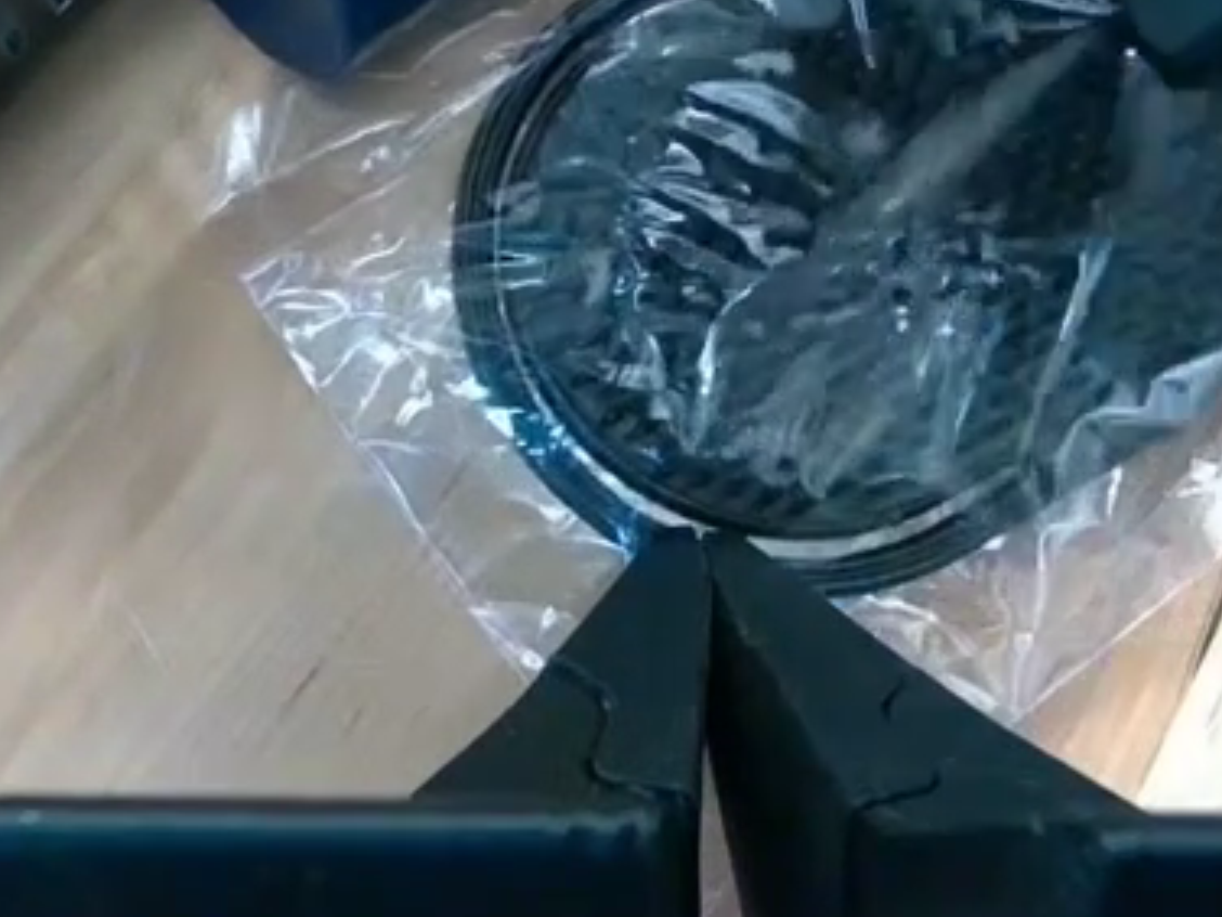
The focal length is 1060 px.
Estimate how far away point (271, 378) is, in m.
0.117
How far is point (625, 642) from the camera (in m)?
0.079
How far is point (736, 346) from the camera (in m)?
0.108
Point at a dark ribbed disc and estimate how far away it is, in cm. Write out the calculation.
Location: (875, 258)
Opposite edges: (514, 419), (1149, 70)
Apparent span = √((1149 - 514)² + (419 - 70)²) = 725 px
Real span ≈ 7.8 cm
Depth = focal length × real span / apparent span = 1060 × 7.8 / 725 = 11.4 cm
